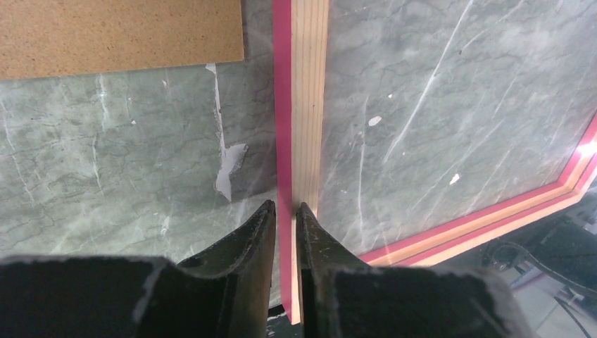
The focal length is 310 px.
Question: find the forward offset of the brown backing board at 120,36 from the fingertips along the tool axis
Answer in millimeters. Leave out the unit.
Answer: 15

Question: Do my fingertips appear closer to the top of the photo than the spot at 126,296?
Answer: yes

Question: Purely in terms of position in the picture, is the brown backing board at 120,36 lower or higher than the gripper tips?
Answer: higher

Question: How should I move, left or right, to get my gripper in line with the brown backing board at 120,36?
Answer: left

